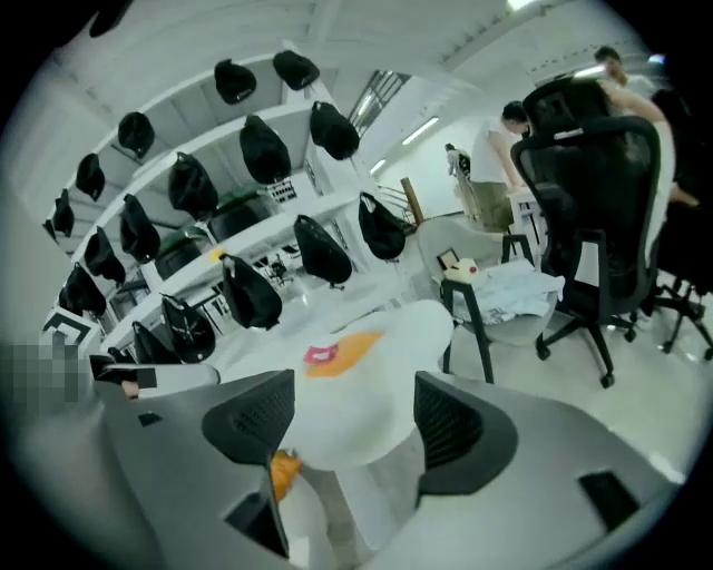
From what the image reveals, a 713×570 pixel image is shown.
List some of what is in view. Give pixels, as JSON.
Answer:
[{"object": "pillow", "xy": [350, 354]}]

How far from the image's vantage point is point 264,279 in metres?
0.493

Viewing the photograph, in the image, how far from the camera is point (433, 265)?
667 millimetres

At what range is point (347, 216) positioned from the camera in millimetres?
1017

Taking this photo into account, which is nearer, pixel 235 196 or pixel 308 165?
pixel 235 196

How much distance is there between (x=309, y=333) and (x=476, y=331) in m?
0.563

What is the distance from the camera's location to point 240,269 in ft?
1.481

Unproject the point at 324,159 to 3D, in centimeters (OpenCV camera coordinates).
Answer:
(-17.1, -80.3, 88.2)

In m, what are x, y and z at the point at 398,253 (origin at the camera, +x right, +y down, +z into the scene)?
(0.173, -0.136, 0.613)

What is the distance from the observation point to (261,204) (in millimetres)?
599

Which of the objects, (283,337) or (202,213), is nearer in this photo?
(202,213)

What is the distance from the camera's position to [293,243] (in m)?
1.097

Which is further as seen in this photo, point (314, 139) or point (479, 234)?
point (479, 234)

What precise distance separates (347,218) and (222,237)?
713 mm

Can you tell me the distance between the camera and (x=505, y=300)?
45.3 centimetres

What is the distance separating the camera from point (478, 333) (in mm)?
433

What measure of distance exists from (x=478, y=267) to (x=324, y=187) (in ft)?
3.316

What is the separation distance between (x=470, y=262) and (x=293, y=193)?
1153mm
